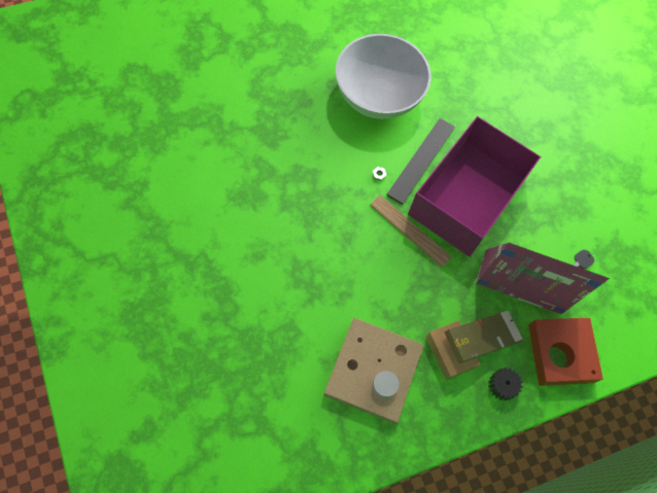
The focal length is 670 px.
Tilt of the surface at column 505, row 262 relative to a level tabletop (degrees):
90
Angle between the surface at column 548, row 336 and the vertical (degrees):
90
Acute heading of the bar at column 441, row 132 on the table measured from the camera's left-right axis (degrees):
57
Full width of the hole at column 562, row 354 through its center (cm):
3
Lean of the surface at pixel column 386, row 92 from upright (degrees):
90
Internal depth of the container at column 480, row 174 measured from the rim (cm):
6
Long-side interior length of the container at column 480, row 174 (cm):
15
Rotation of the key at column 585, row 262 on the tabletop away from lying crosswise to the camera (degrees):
32
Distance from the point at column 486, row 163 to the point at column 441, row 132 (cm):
8
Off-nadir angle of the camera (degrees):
22
